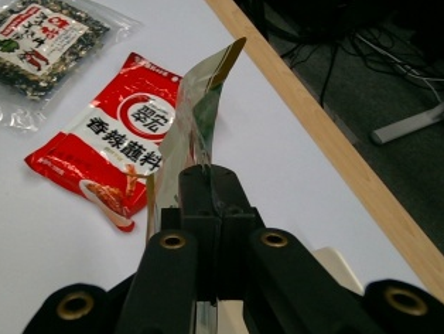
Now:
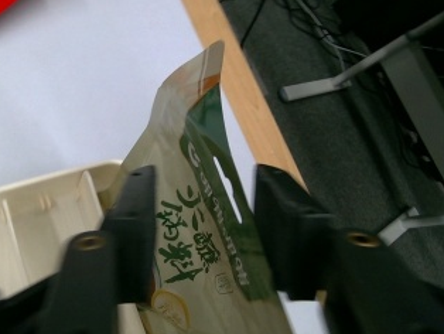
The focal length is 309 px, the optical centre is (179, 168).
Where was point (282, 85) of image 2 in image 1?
[371, 129]
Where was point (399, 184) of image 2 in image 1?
out of view
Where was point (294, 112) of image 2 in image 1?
[392, 153]
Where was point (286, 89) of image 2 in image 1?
[377, 133]
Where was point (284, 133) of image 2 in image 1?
[386, 177]
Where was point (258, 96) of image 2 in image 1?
[366, 170]
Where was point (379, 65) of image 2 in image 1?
out of view
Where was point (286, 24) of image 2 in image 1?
[362, 70]
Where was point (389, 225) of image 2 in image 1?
out of view
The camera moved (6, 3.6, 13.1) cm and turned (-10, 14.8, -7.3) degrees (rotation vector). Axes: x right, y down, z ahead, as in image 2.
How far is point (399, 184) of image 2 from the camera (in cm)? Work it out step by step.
Match in image 1: out of view, so can't triangulate
Depth ≈ 158.9 cm
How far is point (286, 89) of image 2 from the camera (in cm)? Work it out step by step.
Match in image 1: (377, 133)
Lens distortion: small
Corrected for the turn = (377, 133) rotated by (10, -14.8, 7.3) degrees = (288, 103)
Shift in y = 103 - 89 = 14 px
Pixels from centre = 103 - 168 = -65 px
Depth = (focal length · move down - pixels from centre · move ahead) / shift = (309 · 3.6 - (-65) · 13.1) / 14 = (1112.4 - (-851.5)) / 14 = 1963.9 / 14 = 140.3 cm
